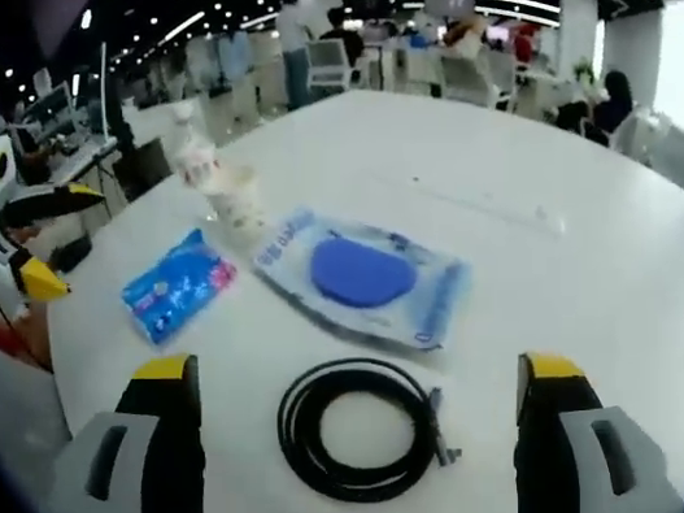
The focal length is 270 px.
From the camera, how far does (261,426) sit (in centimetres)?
17.7

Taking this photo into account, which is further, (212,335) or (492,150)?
(492,150)

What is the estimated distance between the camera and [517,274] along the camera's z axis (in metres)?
0.250

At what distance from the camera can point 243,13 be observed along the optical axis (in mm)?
3162

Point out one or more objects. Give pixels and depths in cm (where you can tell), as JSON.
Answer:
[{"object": "paper cup", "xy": [236, 207], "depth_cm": 29.3}, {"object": "table", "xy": [610, 270]}]

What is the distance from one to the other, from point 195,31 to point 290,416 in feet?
18.090

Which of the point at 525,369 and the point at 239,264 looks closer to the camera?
the point at 525,369

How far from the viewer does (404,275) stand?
0.257 metres

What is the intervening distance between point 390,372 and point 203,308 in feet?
0.651

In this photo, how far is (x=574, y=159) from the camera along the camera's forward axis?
1.440 feet

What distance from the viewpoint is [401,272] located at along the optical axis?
0.262 meters

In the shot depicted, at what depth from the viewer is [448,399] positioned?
17.8cm

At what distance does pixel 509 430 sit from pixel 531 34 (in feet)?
19.365

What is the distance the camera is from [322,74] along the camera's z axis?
2269 mm

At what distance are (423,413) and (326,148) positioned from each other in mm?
488

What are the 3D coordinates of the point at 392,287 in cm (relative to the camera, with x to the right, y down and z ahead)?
(4.6, 2.9, 24.8)

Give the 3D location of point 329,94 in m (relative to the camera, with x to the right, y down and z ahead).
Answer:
(-0.148, -1.625, 2.428)

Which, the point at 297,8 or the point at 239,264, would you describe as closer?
the point at 239,264
